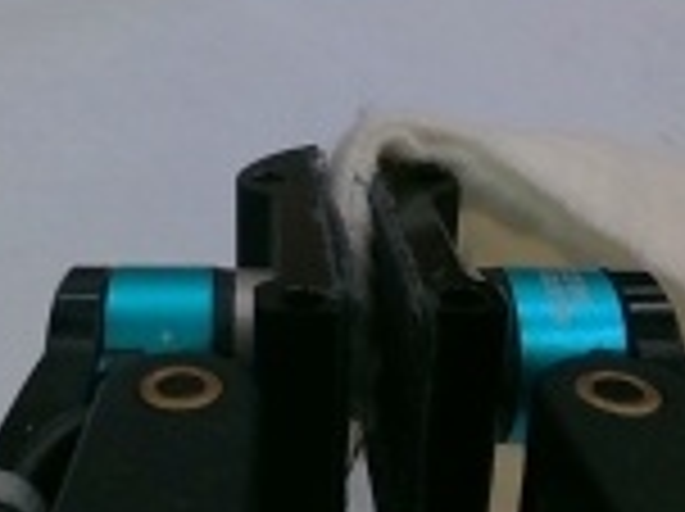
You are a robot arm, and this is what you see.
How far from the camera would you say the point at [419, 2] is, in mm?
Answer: about 292 millimetres
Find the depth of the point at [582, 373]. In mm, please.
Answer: about 78 millimetres
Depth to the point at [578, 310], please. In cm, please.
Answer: about 8.6 centimetres
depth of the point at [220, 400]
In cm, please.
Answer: about 7.1 centimetres
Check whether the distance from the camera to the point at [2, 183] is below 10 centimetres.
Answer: no
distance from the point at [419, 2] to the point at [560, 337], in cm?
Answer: about 22.3 centimetres
